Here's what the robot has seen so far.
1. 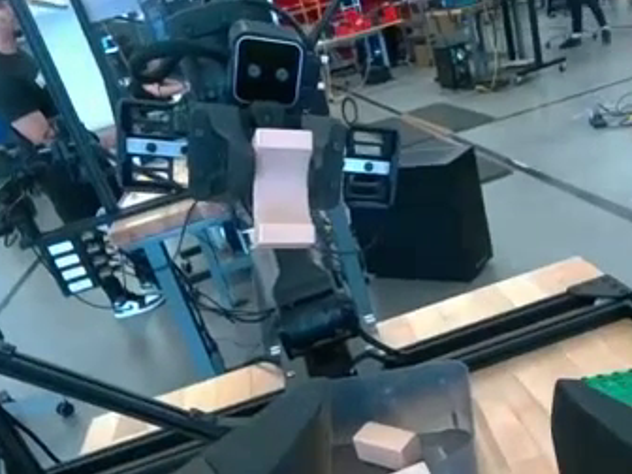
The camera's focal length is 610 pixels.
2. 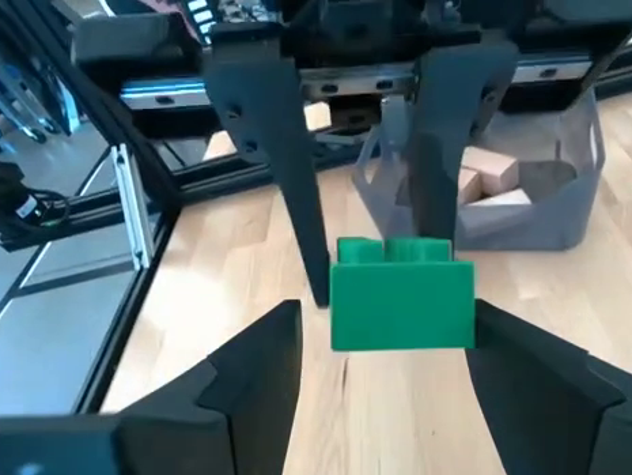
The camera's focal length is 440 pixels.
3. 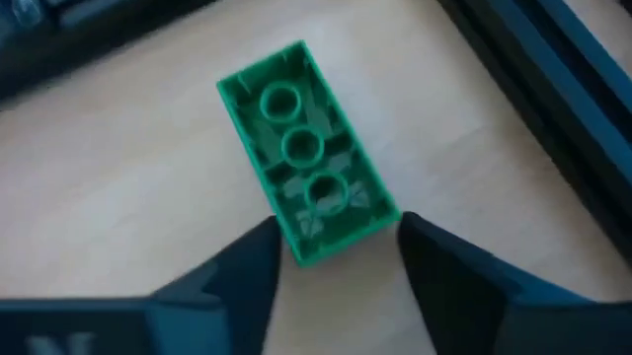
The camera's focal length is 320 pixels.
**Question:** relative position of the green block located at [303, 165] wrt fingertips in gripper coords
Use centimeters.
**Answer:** 1.4 to the left; 2.5 up; 0.5 back

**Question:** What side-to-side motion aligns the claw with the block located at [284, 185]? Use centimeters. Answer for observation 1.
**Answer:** 7.4 to the left

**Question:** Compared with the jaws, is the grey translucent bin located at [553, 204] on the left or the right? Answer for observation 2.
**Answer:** right

